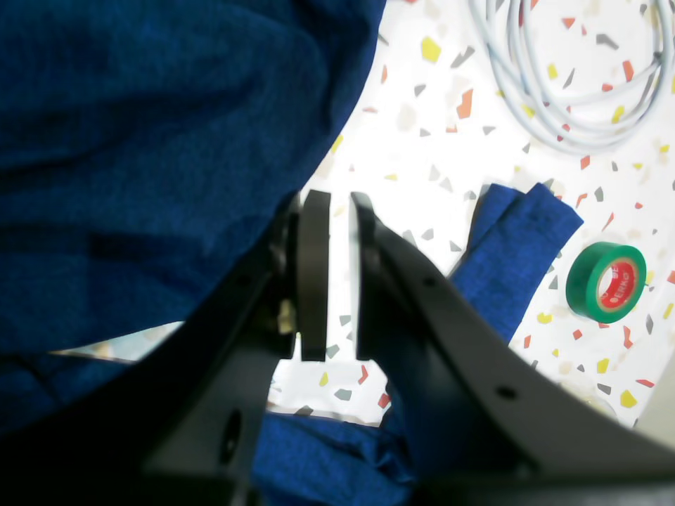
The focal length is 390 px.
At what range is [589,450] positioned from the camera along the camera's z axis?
0.047 meters

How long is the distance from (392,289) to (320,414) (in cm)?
15.6

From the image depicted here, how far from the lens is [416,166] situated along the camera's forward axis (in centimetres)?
20.0

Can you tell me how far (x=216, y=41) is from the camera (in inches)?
6.00

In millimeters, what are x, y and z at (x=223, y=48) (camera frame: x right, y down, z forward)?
(-46, -82, 154)

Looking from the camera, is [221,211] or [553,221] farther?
[553,221]

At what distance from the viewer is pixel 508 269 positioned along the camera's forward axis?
0.721ft

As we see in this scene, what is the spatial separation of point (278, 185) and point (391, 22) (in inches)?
3.66

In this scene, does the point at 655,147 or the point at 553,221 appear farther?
the point at 655,147

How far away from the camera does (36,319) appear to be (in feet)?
0.503

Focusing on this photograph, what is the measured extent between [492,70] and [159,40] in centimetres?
16.0

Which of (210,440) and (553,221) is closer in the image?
(210,440)

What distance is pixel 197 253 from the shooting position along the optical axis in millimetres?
171

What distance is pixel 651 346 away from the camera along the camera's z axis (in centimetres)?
30.1

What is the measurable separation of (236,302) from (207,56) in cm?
12.0

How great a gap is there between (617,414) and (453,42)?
11.91 inches

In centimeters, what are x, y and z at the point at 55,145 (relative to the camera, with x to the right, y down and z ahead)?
(-10.7, -4.1, 14.4)

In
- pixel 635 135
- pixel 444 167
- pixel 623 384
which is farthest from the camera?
pixel 623 384

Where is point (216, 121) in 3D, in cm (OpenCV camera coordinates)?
(-5.1, -5.6, 16.2)

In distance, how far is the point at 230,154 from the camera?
16.8 centimetres

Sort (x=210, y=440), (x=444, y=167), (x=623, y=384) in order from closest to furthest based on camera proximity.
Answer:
(x=210, y=440), (x=444, y=167), (x=623, y=384)

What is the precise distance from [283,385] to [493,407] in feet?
0.538

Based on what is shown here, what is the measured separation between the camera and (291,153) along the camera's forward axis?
0.176m
